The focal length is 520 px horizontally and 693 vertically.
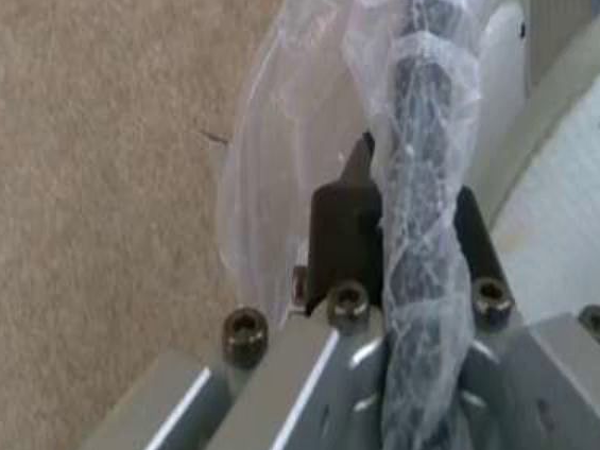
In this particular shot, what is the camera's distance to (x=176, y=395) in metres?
0.082

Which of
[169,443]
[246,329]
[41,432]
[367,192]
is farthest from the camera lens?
[41,432]

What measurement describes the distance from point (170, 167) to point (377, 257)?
0.268m

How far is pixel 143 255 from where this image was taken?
347 mm

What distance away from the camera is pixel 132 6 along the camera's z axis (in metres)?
0.372

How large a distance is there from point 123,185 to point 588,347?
318 mm

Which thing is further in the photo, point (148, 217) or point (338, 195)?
point (148, 217)

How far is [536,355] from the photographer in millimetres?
84

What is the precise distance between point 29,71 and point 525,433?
14.42 inches

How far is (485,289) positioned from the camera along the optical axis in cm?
10.2

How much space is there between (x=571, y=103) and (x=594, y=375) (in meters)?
0.076

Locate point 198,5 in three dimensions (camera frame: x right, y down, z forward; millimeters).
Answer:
(-73, -119, 376)

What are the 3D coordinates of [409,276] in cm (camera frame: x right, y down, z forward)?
(2.0, 0.7, 9.7)

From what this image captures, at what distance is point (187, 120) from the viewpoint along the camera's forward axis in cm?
36.2

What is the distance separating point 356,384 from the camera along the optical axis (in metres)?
0.097

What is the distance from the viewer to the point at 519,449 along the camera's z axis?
0.302 ft

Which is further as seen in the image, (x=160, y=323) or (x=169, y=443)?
(x=160, y=323)

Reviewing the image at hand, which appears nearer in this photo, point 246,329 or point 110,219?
point 246,329

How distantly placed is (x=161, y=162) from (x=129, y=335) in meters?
0.086

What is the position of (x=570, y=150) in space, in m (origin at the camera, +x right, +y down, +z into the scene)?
(0.074, -0.015, 0.137)

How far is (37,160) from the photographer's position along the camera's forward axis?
352mm

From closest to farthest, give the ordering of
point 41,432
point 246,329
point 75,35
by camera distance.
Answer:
point 246,329 → point 41,432 → point 75,35

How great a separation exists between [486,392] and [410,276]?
2.2 cm
